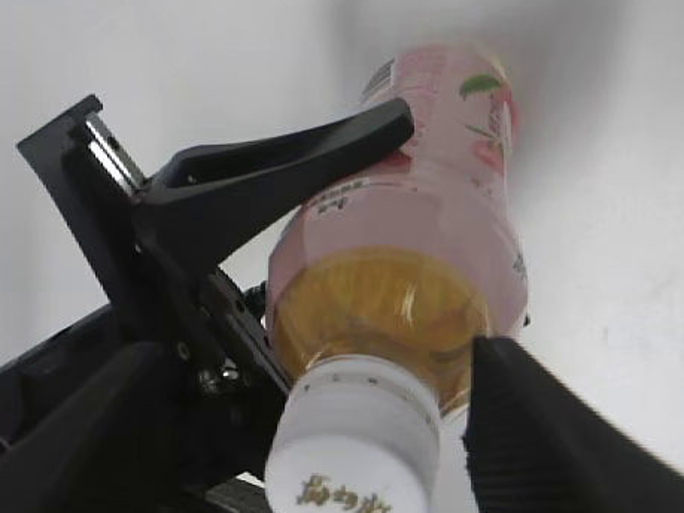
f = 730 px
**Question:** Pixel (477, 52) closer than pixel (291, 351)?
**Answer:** no

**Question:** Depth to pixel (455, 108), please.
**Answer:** About 21.7 centimeters.

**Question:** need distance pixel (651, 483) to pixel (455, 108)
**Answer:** About 15.4 centimeters apart.

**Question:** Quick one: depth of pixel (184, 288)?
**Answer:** That's 17.6 centimeters.

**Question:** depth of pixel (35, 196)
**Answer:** Maybe 41.4 centimeters.

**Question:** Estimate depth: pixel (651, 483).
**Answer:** Depth: 7.9 centimeters.

